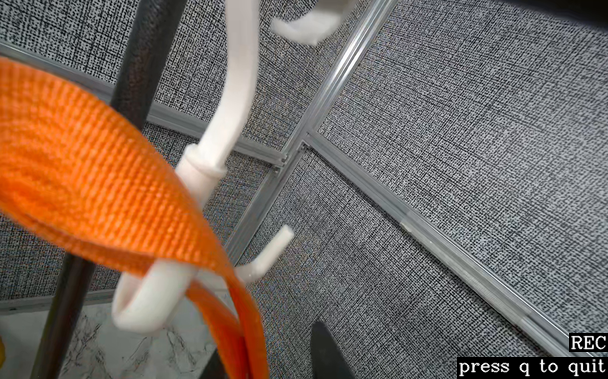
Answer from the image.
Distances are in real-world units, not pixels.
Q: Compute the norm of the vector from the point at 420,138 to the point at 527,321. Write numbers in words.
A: twenty-nine centimetres
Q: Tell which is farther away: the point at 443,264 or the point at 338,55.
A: the point at 338,55
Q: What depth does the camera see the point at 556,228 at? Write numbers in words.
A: thirty-eight centimetres
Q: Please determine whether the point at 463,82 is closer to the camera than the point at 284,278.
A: yes
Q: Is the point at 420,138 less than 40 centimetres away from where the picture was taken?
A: no
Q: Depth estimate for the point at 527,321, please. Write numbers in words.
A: thirty-five centimetres
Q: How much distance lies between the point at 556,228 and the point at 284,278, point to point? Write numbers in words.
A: forty-nine centimetres
